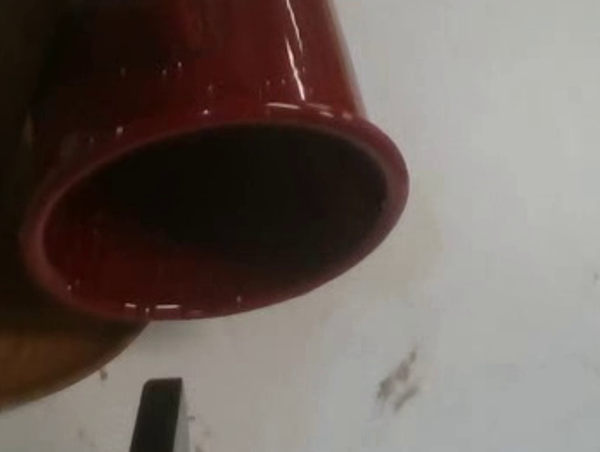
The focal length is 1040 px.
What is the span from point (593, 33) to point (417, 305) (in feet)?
0.59

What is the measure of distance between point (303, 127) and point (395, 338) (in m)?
0.15

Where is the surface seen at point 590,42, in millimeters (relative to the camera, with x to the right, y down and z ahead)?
(130, -83, 486)

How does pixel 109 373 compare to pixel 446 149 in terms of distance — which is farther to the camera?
pixel 446 149

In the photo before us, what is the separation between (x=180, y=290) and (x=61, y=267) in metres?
0.04

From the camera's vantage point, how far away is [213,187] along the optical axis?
1.079ft

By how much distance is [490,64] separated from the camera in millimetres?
455

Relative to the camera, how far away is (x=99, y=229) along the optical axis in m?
0.31

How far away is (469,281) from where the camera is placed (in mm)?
401

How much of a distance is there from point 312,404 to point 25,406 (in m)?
0.10

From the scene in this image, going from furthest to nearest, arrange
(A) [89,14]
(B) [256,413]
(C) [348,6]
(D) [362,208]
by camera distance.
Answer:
(C) [348,6], (B) [256,413], (D) [362,208], (A) [89,14]

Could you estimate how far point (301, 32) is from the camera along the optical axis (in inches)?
10.21

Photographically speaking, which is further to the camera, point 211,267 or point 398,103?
point 398,103

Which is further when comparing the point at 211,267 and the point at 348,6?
the point at 348,6

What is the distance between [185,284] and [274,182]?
1.68 inches

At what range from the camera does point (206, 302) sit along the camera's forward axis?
307 millimetres

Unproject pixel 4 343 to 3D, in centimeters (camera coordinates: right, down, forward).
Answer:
(-8.9, 3.5, 31.0)

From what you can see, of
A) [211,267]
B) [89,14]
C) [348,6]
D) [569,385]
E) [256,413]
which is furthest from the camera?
[348,6]

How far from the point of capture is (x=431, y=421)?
368 millimetres

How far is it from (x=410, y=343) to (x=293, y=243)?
0.09 metres

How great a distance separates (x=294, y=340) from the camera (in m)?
0.36

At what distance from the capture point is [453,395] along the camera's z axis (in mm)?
376

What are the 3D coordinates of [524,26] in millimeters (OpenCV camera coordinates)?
(99, -88, 474)
